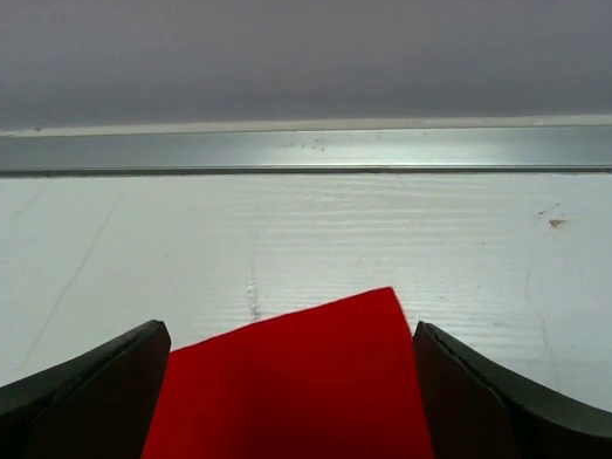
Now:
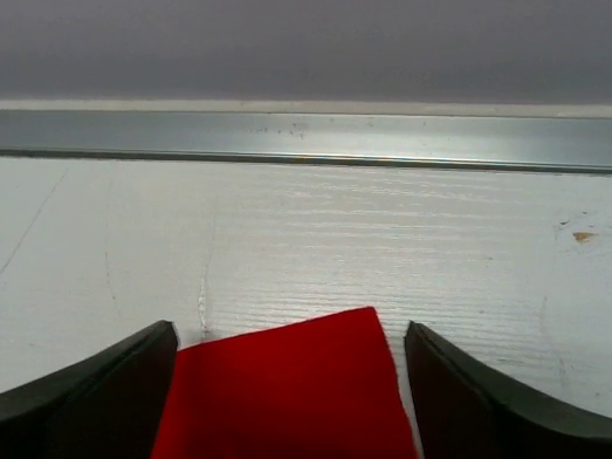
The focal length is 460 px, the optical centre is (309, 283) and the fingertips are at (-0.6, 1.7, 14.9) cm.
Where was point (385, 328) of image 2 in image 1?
[402, 304]
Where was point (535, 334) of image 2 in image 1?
[522, 303]
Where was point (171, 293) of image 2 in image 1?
[224, 284]
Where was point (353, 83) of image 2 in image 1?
[364, 104]
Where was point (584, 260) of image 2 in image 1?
[558, 242]
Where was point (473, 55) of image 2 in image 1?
[463, 79]
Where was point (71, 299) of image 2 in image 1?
[140, 293]
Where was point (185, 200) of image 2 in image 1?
[230, 207]
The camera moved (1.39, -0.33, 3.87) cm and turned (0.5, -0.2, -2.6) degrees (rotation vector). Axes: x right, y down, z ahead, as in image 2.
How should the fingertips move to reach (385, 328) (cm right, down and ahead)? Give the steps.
In image 1: (402, 304)
Lens distortion: small
Without the rotation = (402, 304) rotated by (-0.5, 0.2, 2.6) degrees = (403, 312)
Parallax in x = 403 - 385 = 18 px
Pixels from centre = 403 - 309 = 94 px
Depth = (focal length * move right - pixels from centre * move ahead) / parallax = (460 * 1.39 - 94 * 3.87) / 18 = (639.4 - 363.78) / 18 = 275.62 / 18 = 15.3 cm
Right of the camera = (x - centre x) * depth / focal length = (385 - 309) * 15.3 / 460 = 2.5 cm
Down from the camera = (y - centre y) * depth / focal length = (328 - 283) * 15.3 / 460 = 1.5 cm
Offset = (right, down, depth) - fingertips = (2.5, 1.5, 15.3) - (-0.6, 1.7, 14.9) = (3.1, -0.2, 0.4) cm
Between the fingers? maybe
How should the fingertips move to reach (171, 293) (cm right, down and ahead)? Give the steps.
In image 1: (224, 284)
Lens distortion: small
Without the rotation = (224, 284) rotated by (-0.5, 0.2, 2.6) degrees = (226, 284)
Parallax in x = 226 - 171 = 55 px
Pixels from centre = 226 - 309 = -83 px
Depth = (focal length * move right - pixels from centre * move ahead) / parallax = (460 * 1.39 - (-83) * 3.87) / 55 = (639.4 - (-321.21)) / 55 = 960.61 / 55 = 17.5 cm
Right of the camera = (x - centre x) * depth / focal length = (171 - 309) * 17.5 / 460 = -5.2 cm
Down from the camera = (y - centre y) * depth / focal length = (293 - 283) * 17.5 / 460 = 0.4 cm
Offset = (right, down, depth) - fingertips = (-5.2, 0.4, 17.5) - (-0.6, 1.7, 14.9) = (-4.6, -1.3, 2.6) cm
Between the fingers? no
